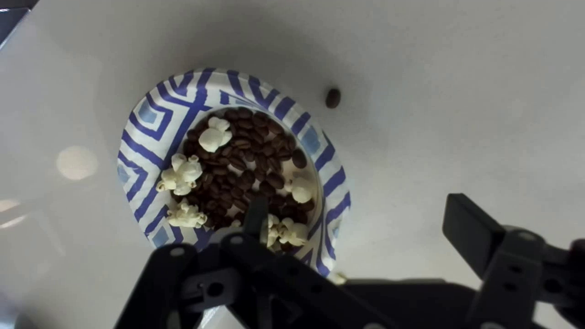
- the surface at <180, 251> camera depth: 107 millimetres
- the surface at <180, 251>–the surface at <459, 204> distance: 116 millimetres
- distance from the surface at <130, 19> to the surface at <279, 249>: 178 millimetres
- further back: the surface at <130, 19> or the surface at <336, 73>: the surface at <130, 19>
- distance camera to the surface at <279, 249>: 219 millimetres
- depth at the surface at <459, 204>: 147 millimetres
